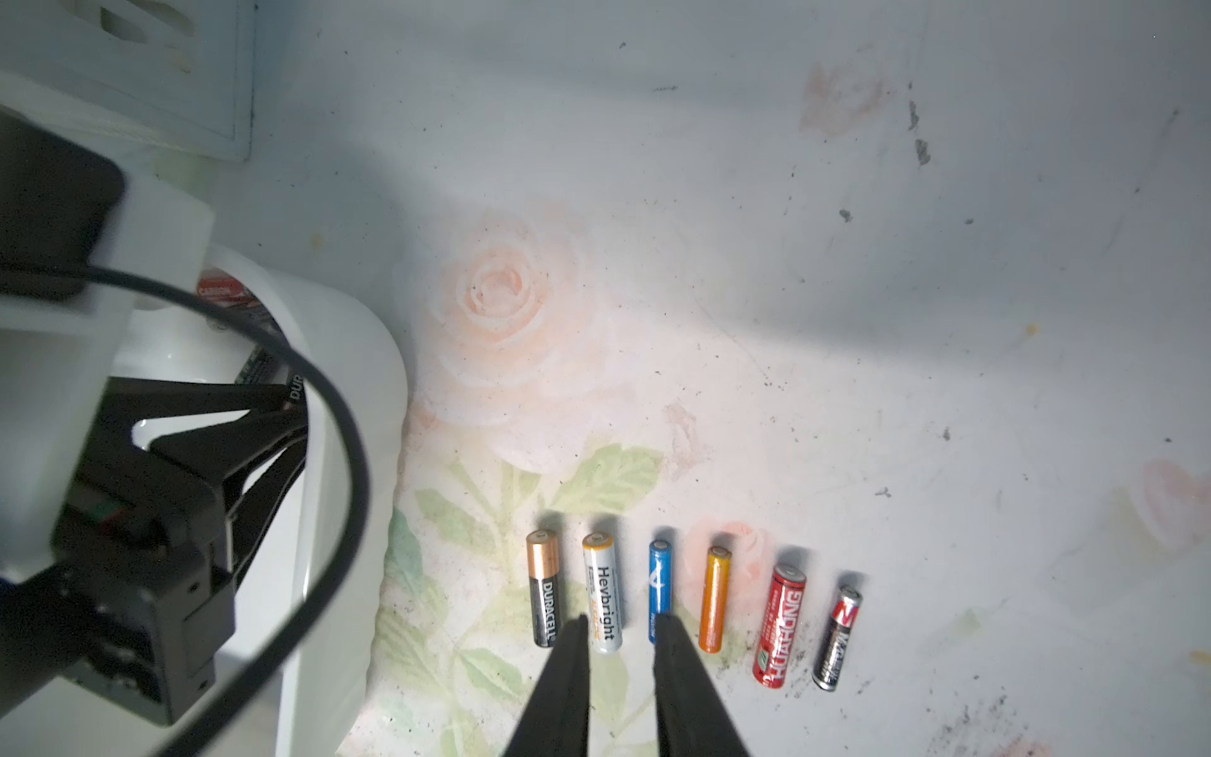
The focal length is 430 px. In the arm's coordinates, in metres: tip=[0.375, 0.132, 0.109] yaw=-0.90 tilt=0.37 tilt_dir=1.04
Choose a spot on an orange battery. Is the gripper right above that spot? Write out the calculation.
Orange battery: pixel (716, 556)
Going straight down, the gripper lands at: (641, 482)
Gap right in the image ≈ 0.033 m
Gap up in the image ≈ -0.028 m
Image right, in the arm's axes = (cos(yaw), sin(yaw)) = (cos(-0.90), sin(-0.90)) = (0.622, -0.783)
Image up, in the arm's axes = (-sin(yaw), cos(yaw)) = (0.783, 0.622)
Move = gap right × image right + gap up × image up = 0.033 × (0.622, -0.783) + (-0.028) × (0.783, 0.622) = (-0.001, -0.043) m
Goal = tip + move = (0.375, 0.132) + (-0.001, -0.043) = (0.374, 0.089) m
Distance to move = √((-0.001)² + (-0.043)²) = 0.043 m
Lined up (within 0.02 m)? 0.043 ≥ 0.02, so no
